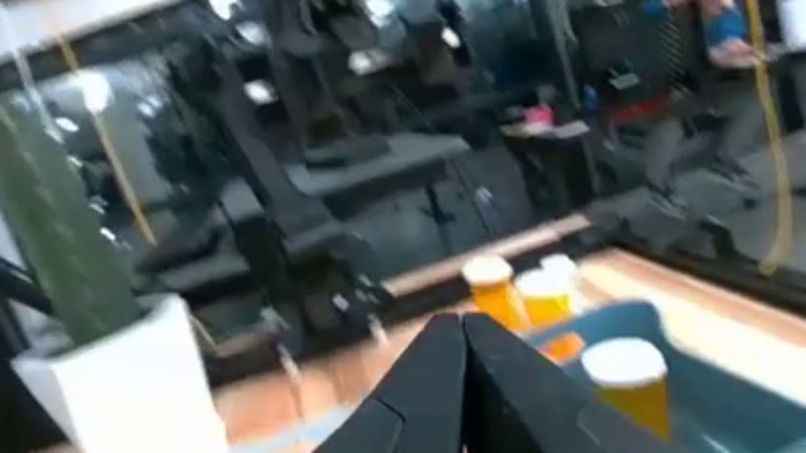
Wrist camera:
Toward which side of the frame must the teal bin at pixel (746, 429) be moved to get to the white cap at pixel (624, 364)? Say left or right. left
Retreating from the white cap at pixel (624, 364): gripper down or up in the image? up
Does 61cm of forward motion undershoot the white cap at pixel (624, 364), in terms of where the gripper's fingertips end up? no
